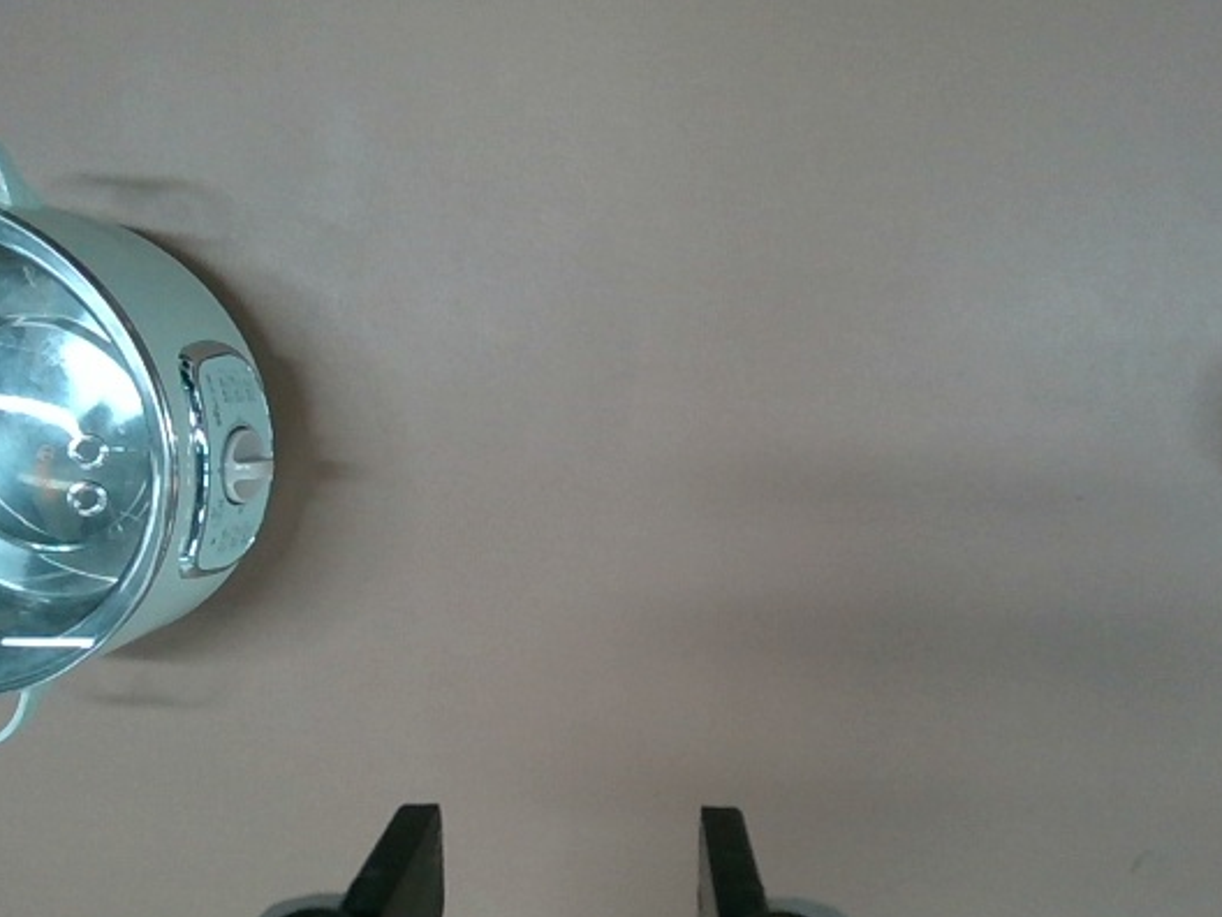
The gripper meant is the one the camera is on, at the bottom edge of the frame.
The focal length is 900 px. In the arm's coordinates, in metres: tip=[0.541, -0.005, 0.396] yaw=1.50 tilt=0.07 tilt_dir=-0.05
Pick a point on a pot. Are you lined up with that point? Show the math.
Pot: pixel (72, 420)
Where the gripper would land: (605, 540)
Error right in the picture ~ -0.285 m
Error up in the picture ~ 0.083 m
Picture right, in the arm's axes = (cos(yaw), sin(yaw)) = (cos(1.50), sin(1.50)) = (0.071, 0.997)
Picture up, in the arm's axes = (-sin(yaw), cos(yaw)) = (-0.997, 0.071)
Move = error right * picture right + error up * picture up = -0.285 * (0.071, 0.997) + 0.083 * (-0.997, 0.071) = (-0.103, -0.278) m
Goal = tip + move = (0.541, -0.005) + (-0.103, -0.278) = (0.438, -0.283) m
Distance to move = sqrt((-0.103)**2 + (-0.278)**2) = 0.296 m
Lined up (within 0.02 m)? 0.296 >= 0.02, so no
